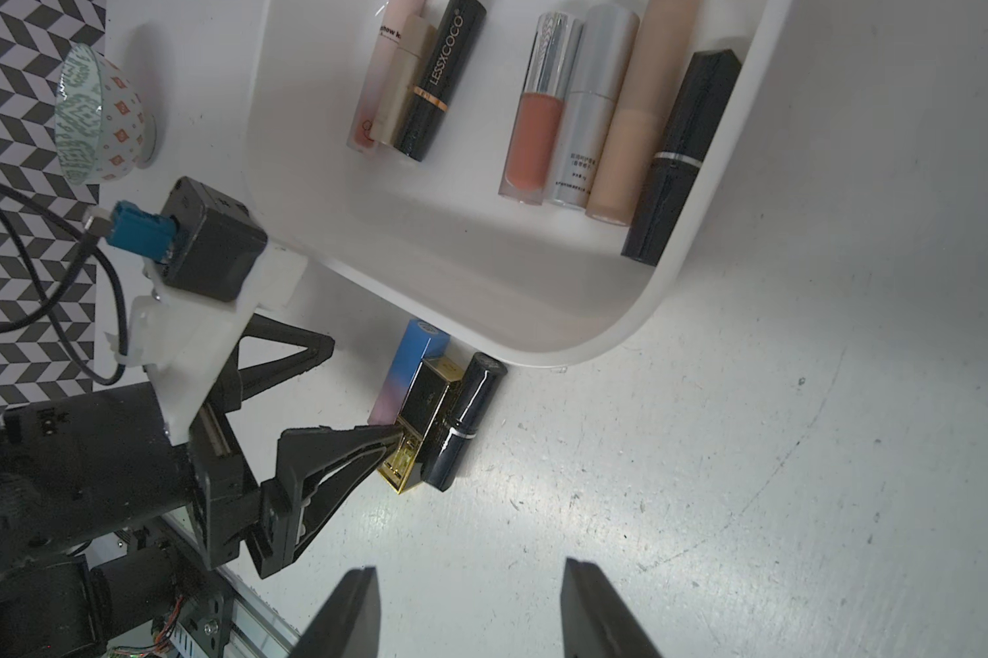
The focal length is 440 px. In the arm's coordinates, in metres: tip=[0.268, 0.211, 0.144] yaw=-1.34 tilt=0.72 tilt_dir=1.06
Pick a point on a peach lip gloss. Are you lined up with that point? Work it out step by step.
Peach lip gloss: pixel (551, 59)
Where the gripper would land if it went straight down: (610, 448)
Offset right in the image ~ -0.022 m
Offset up in the image ~ 0.166 m
Image right, in the arm's axes = (cos(yaw), sin(yaw)) = (cos(-1.34), sin(-1.34)) = (0.229, -0.973)
Image up, in the arm's axes = (-sin(yaw), cos(yaw)) = (0.973, 0.229)
Move = offset right * image right + offset up * image up = -0.022 * (0.229, -0.973) + 0.166 * (0.973, 0.229) = (0.156, 0.059) m
Target = tip + move = (0.268, 0.211) + (0.156, 0.059) = (0.424, 0.270) m
Distance to move = sqrt(0.156**2 + 0.059**2) = 0.167 m
Lined up (within 0.02 m)? 0.167 >= 0.02, so no
